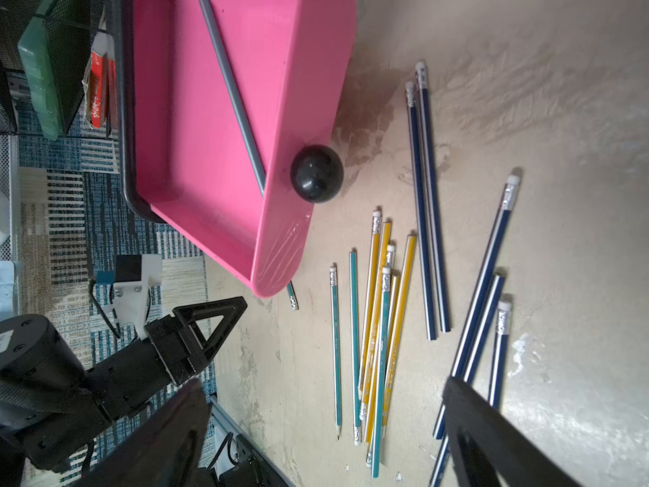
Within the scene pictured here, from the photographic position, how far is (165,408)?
78 mm

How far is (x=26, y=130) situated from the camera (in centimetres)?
59.9

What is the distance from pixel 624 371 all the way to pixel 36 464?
400mm

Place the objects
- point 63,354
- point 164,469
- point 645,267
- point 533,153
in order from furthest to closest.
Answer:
point 63,354 > point 533,153 > point 645,267 > point 164,469

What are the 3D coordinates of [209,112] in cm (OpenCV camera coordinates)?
(-9.8, -10.3, 23.0)

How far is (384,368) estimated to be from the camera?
0.25 metres

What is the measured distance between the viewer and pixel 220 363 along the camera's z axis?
0.68m

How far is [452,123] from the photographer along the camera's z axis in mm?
196

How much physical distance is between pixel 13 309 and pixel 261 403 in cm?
47.1

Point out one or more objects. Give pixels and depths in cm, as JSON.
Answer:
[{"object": "dark navy striped pencils", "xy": [422, 211], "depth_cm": 21.5}]

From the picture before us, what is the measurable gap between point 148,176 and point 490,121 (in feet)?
0.92

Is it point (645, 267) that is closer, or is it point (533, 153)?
point (645, 267)

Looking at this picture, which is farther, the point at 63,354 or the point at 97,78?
the point at 97,78

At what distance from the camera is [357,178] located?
0.27 meters

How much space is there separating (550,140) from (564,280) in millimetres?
74

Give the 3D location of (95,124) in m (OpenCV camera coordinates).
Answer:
(-0.430, -0.209, 0.511)

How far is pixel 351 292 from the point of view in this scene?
28.4cm

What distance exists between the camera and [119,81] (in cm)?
20.2
